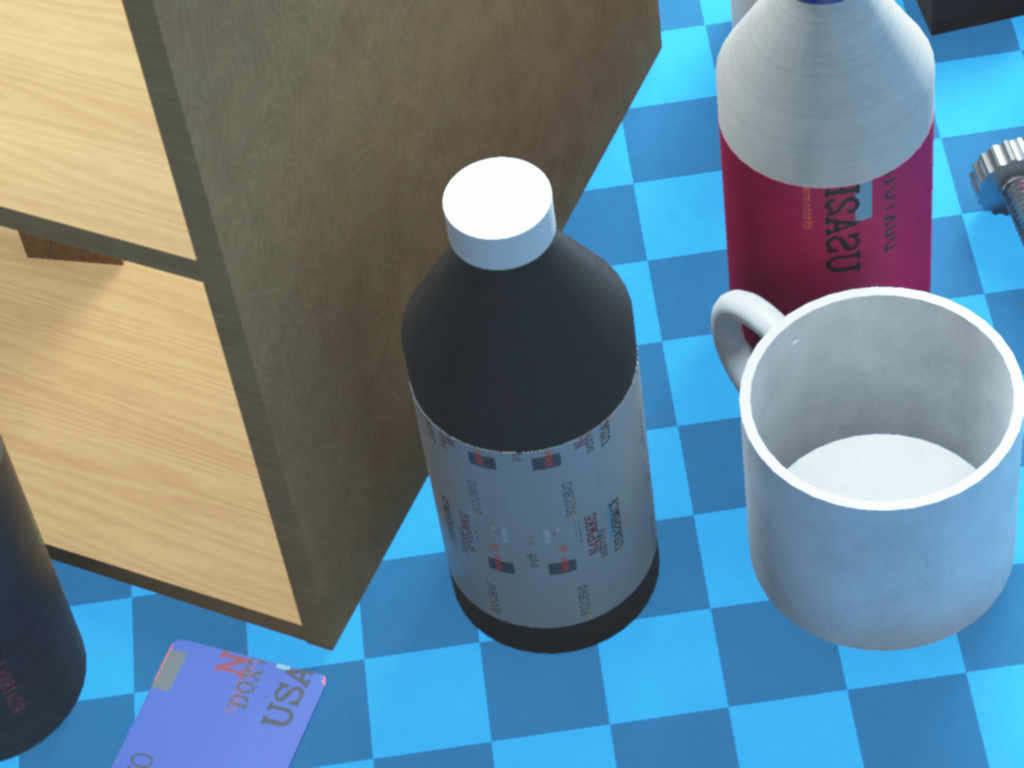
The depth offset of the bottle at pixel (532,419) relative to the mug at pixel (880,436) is -12.9 centimetres.
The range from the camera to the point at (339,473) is 87.1 centimetres.
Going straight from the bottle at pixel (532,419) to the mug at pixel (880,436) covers 17.3 centimetres.
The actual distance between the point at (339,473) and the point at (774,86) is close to 17.7 centimetres.
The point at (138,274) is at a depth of 100.2 centimetres.
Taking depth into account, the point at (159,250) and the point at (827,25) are 21.2 centimetres apart.
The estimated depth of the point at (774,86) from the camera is 84.8 centimetres.
